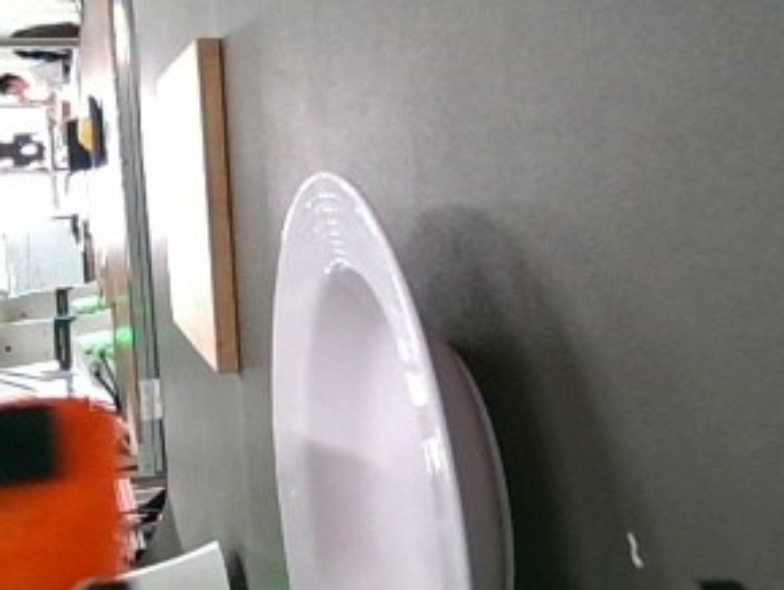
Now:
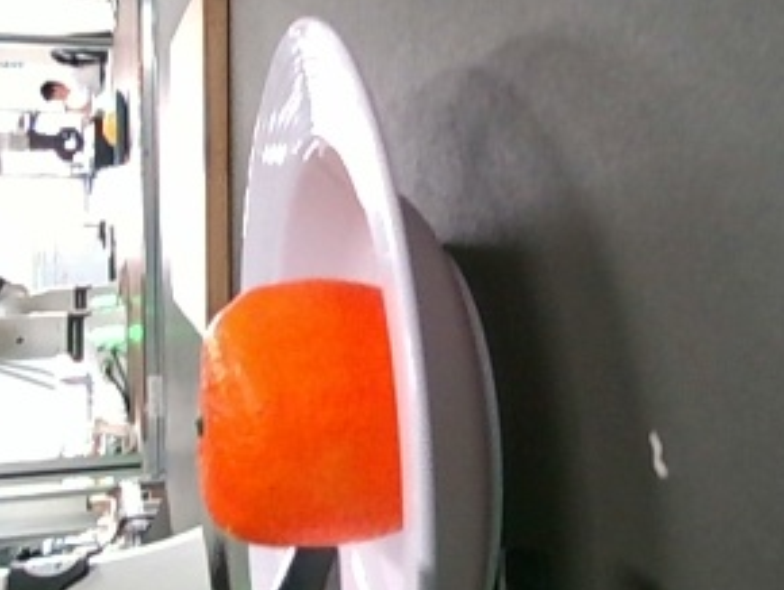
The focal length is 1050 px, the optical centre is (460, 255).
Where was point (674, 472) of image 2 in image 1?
[647, 565]
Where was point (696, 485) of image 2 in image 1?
[663, 578]
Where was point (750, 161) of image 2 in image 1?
[698, 349]
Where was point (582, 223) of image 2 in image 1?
[573, 359]
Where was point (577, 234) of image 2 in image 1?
[569, 367]
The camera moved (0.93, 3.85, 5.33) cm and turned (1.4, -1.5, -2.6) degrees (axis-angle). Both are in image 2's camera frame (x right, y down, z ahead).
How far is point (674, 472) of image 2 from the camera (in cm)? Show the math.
In image 1: (647, 565)
Lens distortion: small
Without the rotation = (647, 565) rotated by (-1.4, 1.5, 2.6) degrees = (662, 604)
Shift in y = 604 - 472 = 132 px
Pixels from centre = 604 - 255 = 349 px
Depth = (focal length × move down - pixels from centre × move ahead) / shift = (1050 × 3.85 - 349 × 5.33) / 132 = (4042.5 - 1860.17) / 132 = 2182.33 / 132 = 16.5 cm
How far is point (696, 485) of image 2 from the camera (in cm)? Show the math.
In image 1: (663, 578)
Lens distortion: small
Without the rotation = (663, 578) rotated by (-1.4, 1.5, 2.6) degrees = (678, 618)
Shift in y = 618 - 485 = 133 px
Pixels from centre = 618 - 255 = 363 px
Depth = (focal length × move down - pixels from centre × move ahead) / shift = (1050 × 3.85 - 363 × 5.33) / 133 = (4042.5 - 1934.79) / 133 = 2107.71 / 133 = 15.8 cm
